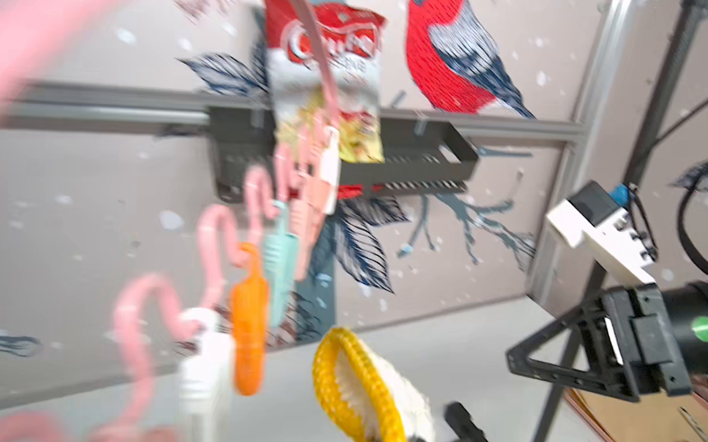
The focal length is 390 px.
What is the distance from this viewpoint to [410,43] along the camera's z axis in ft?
2.267

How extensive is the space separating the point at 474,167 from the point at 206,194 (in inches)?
17.24

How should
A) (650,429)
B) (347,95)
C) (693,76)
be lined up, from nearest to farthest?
(347,95)
(650,429)
(693,76)

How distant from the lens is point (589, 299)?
24.2 centimetres

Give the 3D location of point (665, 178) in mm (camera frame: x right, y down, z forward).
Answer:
(623, -79, 716)

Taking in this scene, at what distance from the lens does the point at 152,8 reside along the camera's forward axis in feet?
1.797

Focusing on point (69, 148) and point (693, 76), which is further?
point (693, 76)

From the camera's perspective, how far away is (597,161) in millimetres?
852

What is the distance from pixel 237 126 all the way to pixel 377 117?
0.667ft

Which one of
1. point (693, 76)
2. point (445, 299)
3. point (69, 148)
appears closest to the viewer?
point (69, 148)

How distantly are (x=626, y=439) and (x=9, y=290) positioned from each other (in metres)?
0.967

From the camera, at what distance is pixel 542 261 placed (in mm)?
994

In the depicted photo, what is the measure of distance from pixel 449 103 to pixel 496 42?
0.460 feet

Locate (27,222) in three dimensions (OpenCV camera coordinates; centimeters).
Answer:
(-44.5, 0.4, 58.2)

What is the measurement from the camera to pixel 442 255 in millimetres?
904

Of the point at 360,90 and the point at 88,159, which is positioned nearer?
the point at 360,90

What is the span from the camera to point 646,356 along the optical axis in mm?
215

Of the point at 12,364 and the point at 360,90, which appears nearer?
the point at 360,90

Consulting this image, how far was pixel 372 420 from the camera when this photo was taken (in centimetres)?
9.2

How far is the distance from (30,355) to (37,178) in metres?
0.265

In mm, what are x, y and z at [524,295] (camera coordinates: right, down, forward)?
(486, 197, 1043)

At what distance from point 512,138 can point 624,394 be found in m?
0.717

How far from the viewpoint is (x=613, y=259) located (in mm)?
271
